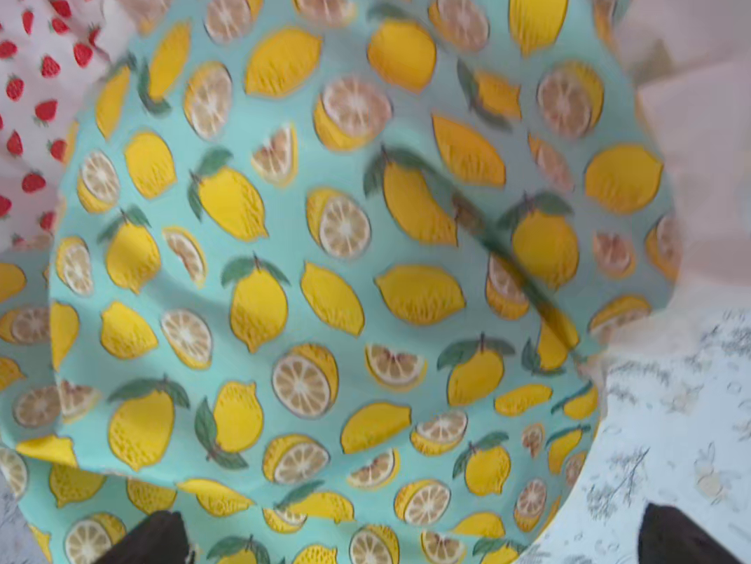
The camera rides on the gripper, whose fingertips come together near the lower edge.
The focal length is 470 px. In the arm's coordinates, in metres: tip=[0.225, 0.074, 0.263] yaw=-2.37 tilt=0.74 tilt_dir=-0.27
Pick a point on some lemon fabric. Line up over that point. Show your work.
Lemon fabric: at (328, 268)
Going straight down, the gripper lands at: (515, 456)
Error right in the image: about -0.036 m
Error up in the image: about 0.057 m
Image right, in the arm's axes = (cos(yaw), sin(yaw)) = (cos(-2.37), sin(-2.37)) = (-0.717, -0.697)
Image up, in the arm's axes = (-sin(yaw), cos(yaw)) = (0.697, -0.717)
Move = error right * image right + error up * image up = -0.036 * (-0.717, -0.697) + 0.057 * (0.697, -0.717) = (0.066, -0.016) m
New position = tip + move = (0.225, 0.074) + (0.066, -0.016) = (0.291, 0.058) m
Distance to move = sqrt(0.066^2 + (-0.016)^2) = 0.068 m
Lined up before moving (within 0.02 m)? 0.068 >= 0.02, so no
